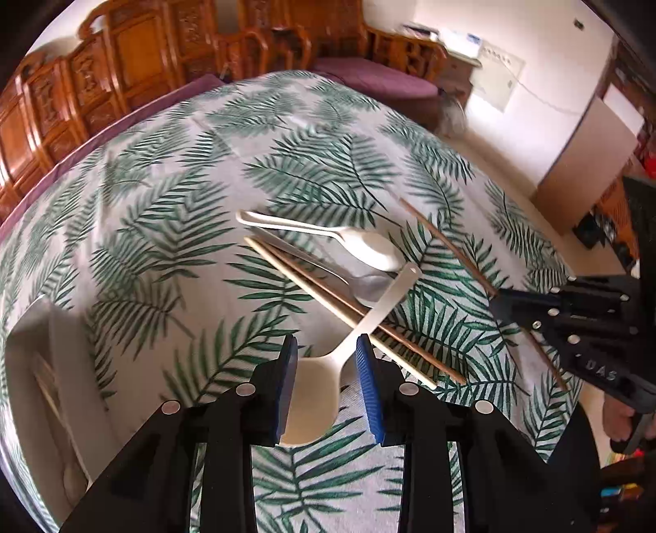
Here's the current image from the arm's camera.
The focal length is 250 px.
how much farther point column 165, row 122 is than point column 417, row 427 ... 26 cm
point column 116, row 292 z-depth ... 17 cm
depth to point column 369, row 226 ... 23 cm
Euclidean point column 165, row 122–point column 369, row 226 ... 42 cm
